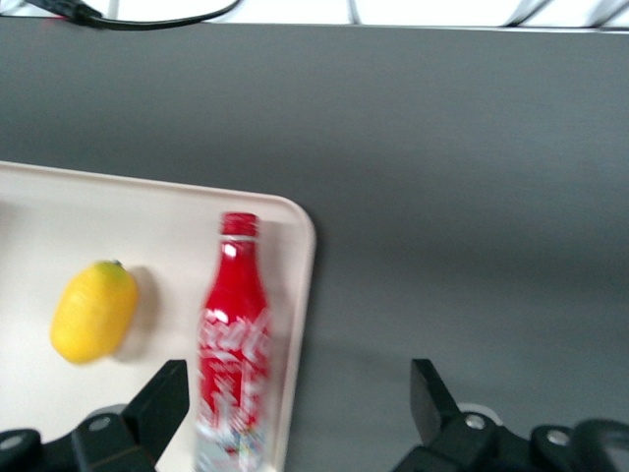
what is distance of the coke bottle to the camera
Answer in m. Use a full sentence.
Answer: The camera sees the coke bottle at a depth of 0.260 m.
